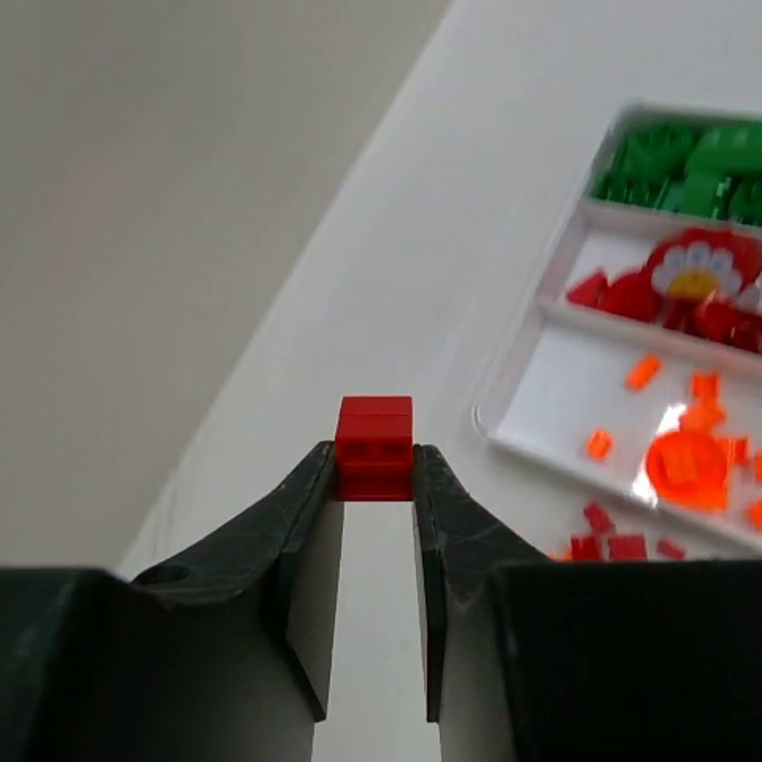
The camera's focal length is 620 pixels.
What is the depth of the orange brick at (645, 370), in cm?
40.8
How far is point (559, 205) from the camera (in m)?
0.50
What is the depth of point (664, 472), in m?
0.38
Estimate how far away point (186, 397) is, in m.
0.58
